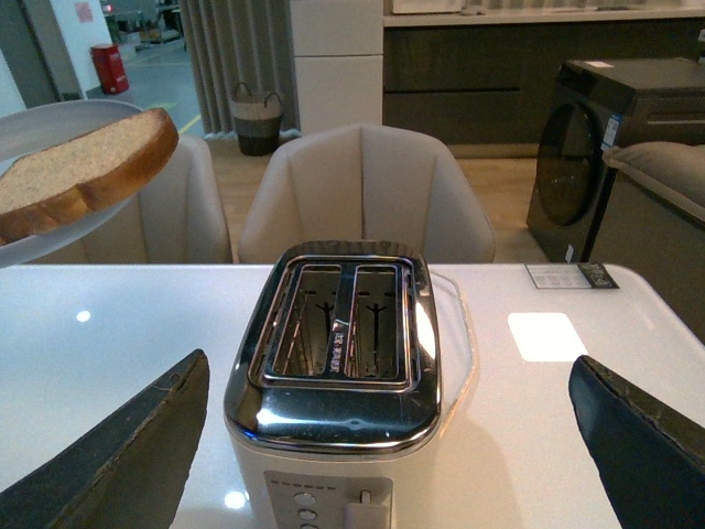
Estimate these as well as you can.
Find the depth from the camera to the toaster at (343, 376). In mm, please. 307
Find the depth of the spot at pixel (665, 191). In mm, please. 1294
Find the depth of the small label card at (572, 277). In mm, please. 731
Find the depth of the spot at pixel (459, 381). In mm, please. 546
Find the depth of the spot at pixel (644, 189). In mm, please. 1435
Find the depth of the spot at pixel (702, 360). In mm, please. 579
